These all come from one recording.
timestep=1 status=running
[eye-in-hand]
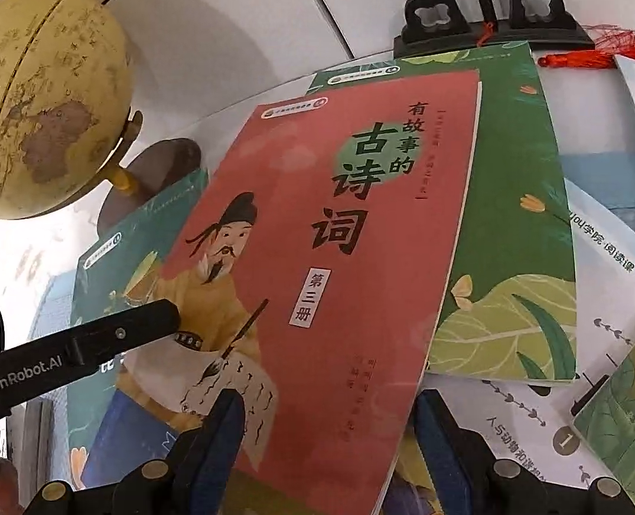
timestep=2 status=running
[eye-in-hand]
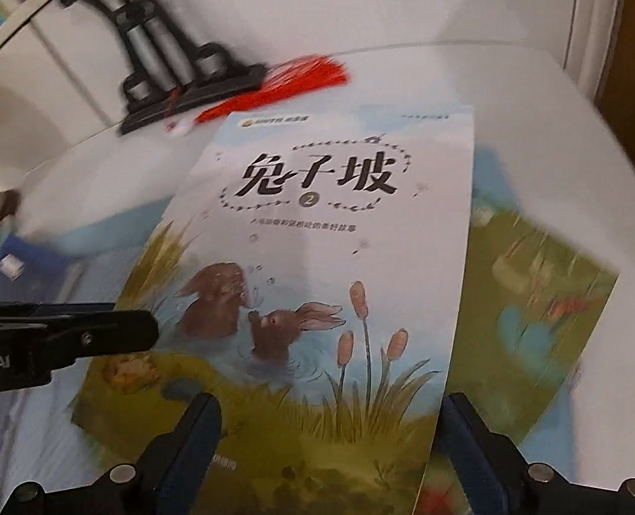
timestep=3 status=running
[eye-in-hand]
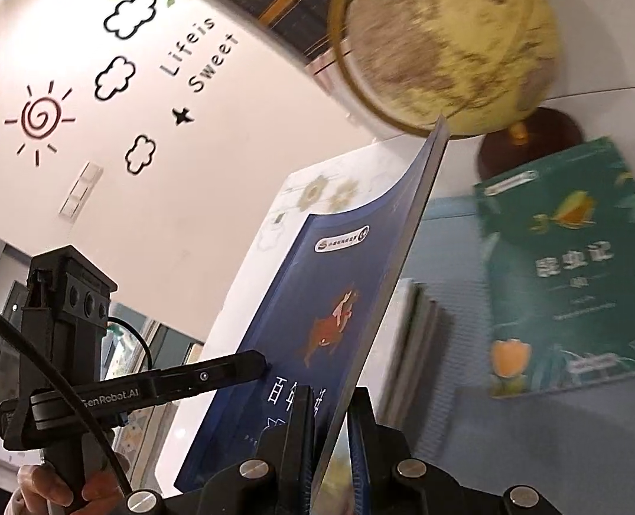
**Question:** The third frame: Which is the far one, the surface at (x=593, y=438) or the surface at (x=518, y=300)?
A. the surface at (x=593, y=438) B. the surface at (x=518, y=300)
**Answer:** B

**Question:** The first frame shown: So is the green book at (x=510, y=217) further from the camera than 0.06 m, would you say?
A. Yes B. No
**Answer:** A

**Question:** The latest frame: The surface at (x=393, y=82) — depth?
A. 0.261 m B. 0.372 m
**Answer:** A

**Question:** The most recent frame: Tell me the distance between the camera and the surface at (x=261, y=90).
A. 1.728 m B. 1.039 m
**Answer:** A

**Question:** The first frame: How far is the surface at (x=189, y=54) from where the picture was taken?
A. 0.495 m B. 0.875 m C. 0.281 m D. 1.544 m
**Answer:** C

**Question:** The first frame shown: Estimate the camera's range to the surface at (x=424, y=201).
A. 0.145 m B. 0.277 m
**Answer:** A

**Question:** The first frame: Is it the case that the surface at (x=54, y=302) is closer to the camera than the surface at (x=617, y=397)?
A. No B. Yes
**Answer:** A

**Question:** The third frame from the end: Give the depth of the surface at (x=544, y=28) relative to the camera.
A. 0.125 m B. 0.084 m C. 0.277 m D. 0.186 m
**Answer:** D

